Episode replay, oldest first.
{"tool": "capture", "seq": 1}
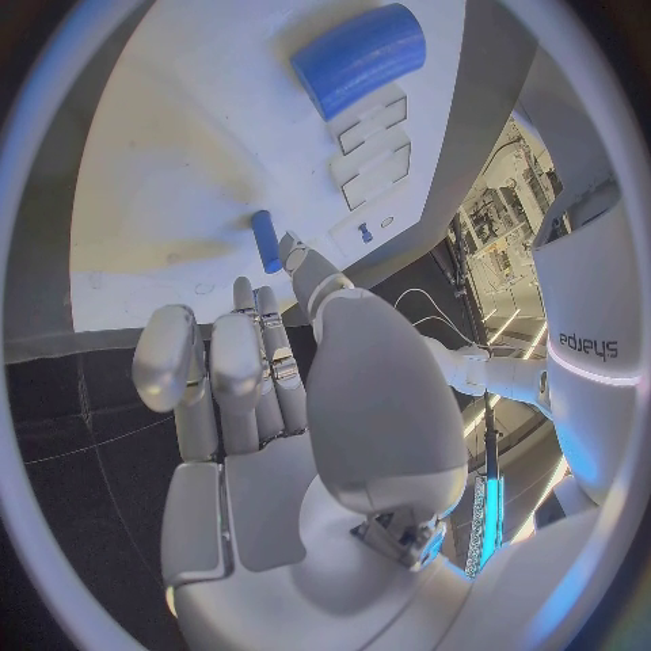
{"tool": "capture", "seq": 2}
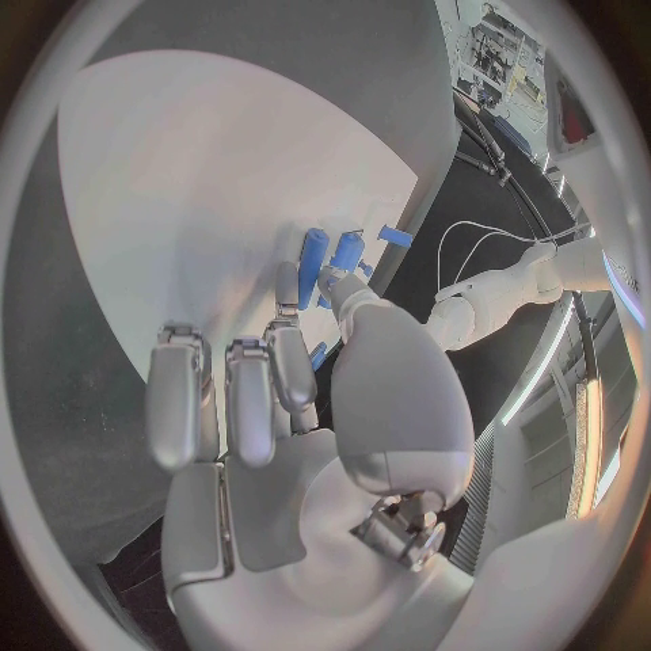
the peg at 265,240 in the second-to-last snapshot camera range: 127 mm
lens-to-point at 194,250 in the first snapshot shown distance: 139 mm
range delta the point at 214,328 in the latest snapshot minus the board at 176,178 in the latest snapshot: 62 mm
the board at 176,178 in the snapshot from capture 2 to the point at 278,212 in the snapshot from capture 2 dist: 60 mm
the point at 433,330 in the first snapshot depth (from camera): 709 mm
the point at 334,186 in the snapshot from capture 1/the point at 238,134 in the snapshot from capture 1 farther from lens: the point at 334,186 in the snapshot from capture 1
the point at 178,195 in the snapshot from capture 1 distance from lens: 89 mm
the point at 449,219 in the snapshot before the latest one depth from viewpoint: 401 mm
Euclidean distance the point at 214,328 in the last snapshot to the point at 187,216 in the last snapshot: 65 mm
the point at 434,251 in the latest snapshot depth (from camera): 629 mm
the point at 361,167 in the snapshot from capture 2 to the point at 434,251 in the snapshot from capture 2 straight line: 669 mm
